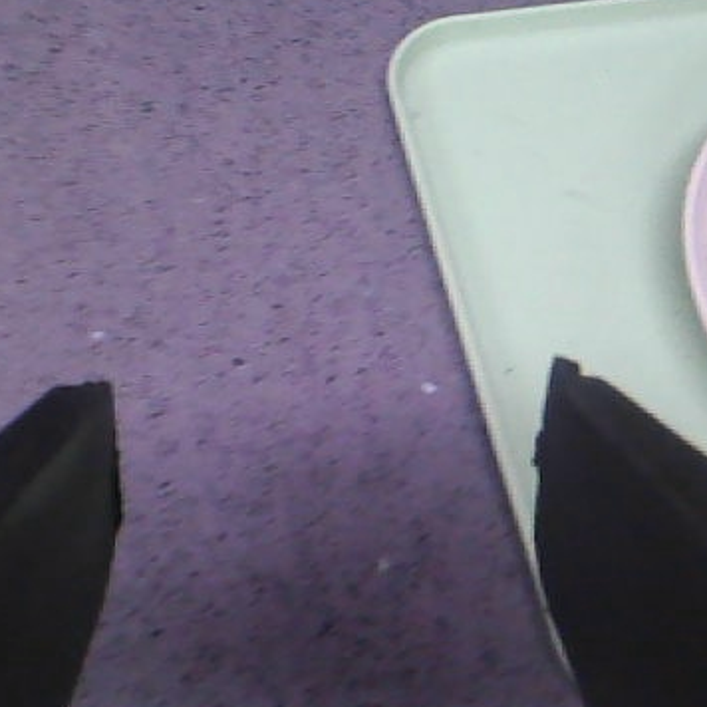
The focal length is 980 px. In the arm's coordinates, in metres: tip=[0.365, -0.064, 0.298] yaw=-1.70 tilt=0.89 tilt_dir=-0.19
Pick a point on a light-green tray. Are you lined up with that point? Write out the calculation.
Light-green tray: pixel (557, 122)
Where the gripper would land if lowered vertically: (252, 674)
Gap right in the image ≈ 0.108 m
Gap up in the image ≈ 0.196 m
Image right, in the arm's axes = (cos(yaw), sin(yaw)) = (cos(-1.70), sin(-1.70)) = (-0.129, -0.992)
Image up, in the arm's axes = (-sin(yaw), cos(yaw)) = (0.992, -0.129)
Move = gap right * image right + gap up * image up = 0.108 * (-0.129, -0.992) + 0.196 * (0.992, -0.129) = (0.180, -0.132) m
New position = tip + move = (0.365, -0.064) + (0.180, -0.132) = (0.545, -0.196) m
Length of the move = sqrt(0.180^2 + (-0.132)^2) = 0.223 m
Lined up (within 0.02 m)? 0.223 >= 0.02, so no
